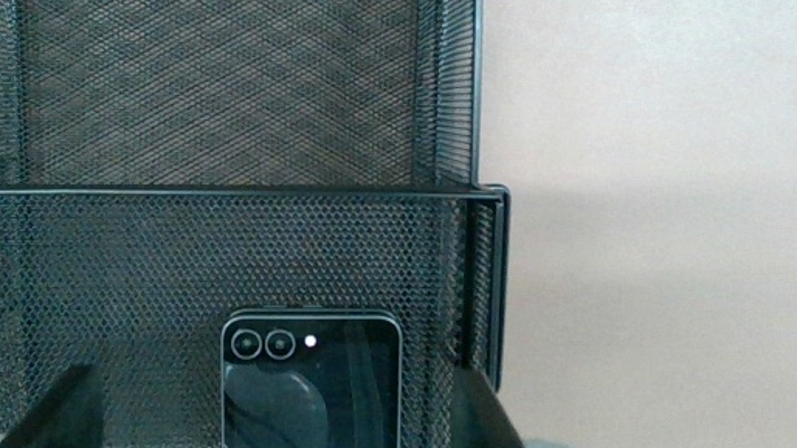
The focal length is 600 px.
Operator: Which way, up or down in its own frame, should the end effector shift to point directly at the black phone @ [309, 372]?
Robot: down
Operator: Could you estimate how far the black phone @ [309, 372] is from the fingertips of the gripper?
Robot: around 78 mm
